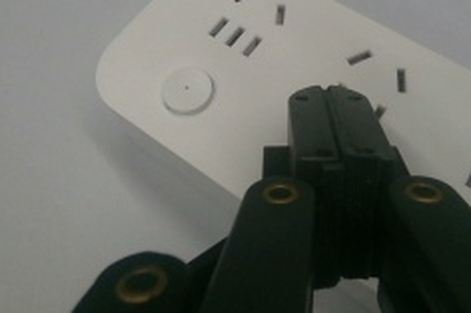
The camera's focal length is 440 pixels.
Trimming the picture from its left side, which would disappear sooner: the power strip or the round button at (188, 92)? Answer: the round button
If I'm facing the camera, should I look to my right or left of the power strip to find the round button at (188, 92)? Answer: right
